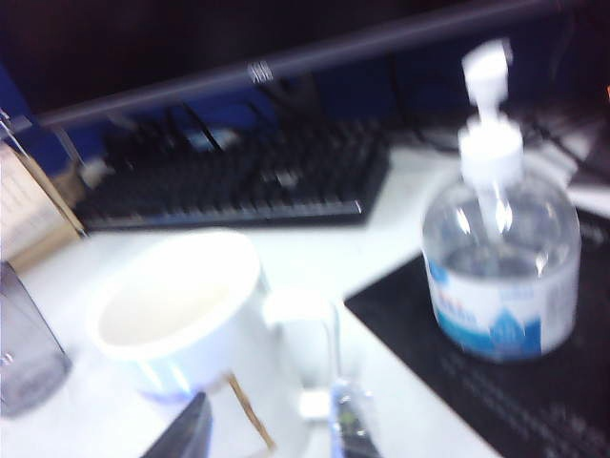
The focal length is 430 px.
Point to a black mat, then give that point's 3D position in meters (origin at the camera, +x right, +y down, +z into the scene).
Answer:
(534,382), at (0.127, 0.087, 0.247)

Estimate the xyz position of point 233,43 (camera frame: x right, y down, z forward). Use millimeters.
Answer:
(-80, -192, 453)

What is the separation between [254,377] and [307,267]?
193 mm

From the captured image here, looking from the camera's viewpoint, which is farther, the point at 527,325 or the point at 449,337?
the point at 449,337

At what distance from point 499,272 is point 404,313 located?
100 mm

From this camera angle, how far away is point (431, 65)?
547 mm

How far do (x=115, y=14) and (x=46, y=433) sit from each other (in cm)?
40.2

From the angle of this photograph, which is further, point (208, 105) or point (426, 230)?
point (208, 105)

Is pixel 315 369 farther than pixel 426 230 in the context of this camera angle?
Yes

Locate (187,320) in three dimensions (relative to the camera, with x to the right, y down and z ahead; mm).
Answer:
(-69, 52, 243)

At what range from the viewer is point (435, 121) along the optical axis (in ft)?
1.865

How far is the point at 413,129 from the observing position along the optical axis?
1.684ft

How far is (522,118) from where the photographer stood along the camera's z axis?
20.00 inches

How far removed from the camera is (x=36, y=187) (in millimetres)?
544

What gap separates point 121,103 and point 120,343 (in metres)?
0.398

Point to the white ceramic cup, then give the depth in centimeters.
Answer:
[181,314], 24.1 centimeters

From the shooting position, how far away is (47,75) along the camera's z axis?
51.5 centimetres

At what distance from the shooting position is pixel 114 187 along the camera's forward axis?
0.599m

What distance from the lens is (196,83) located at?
483mm
